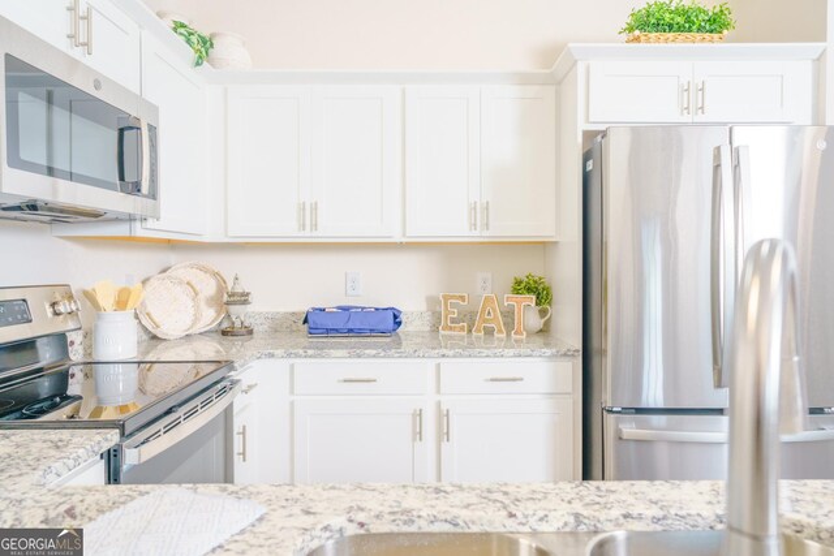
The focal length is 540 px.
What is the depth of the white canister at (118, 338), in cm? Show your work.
Opposite edges: (115, 311), (115, 361)
Real size ≈ 18.3 cm
Size in the image = 361 - 311 = 50 px
Depth = focal length · real size / size in the image = 540 · 18.3 / 50 = 197.6 cm
